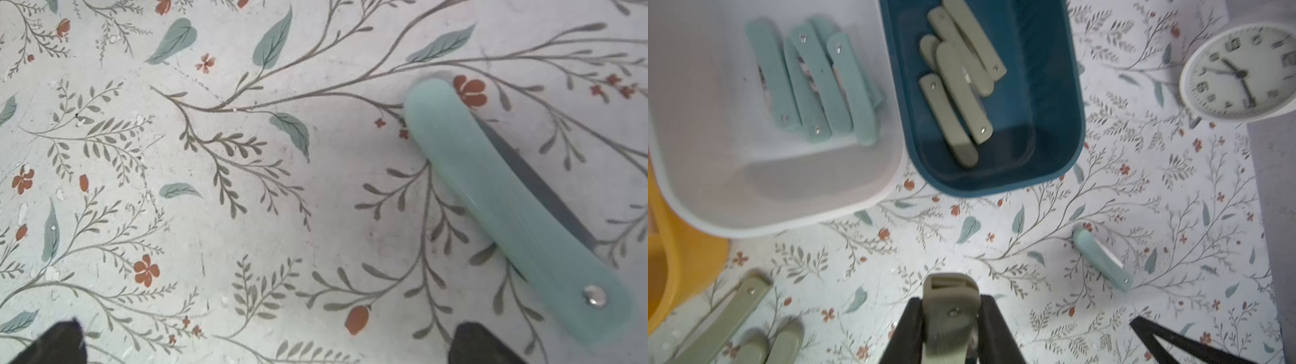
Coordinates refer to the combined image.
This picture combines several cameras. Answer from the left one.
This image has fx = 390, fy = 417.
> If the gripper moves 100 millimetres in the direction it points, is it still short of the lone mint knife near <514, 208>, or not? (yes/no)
No.
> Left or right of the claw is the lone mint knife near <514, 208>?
Right.
